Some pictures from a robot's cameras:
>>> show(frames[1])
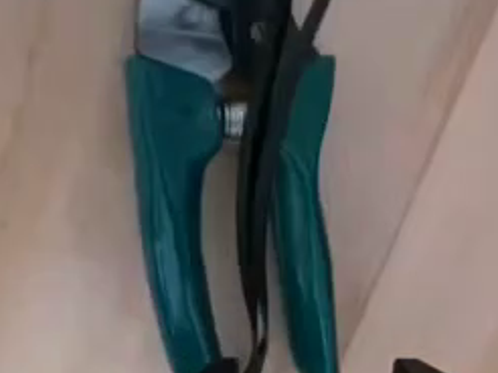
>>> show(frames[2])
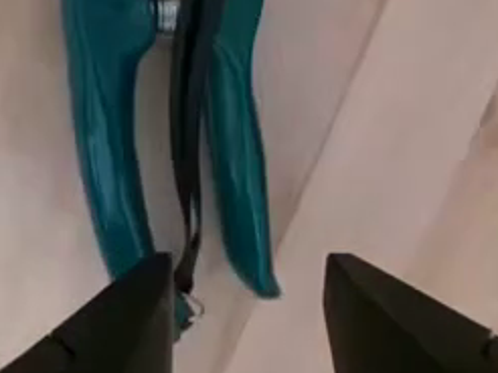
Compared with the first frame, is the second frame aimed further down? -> yes
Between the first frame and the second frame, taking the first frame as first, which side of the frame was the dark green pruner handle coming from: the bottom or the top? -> the bottom
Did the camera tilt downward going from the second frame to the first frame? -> no
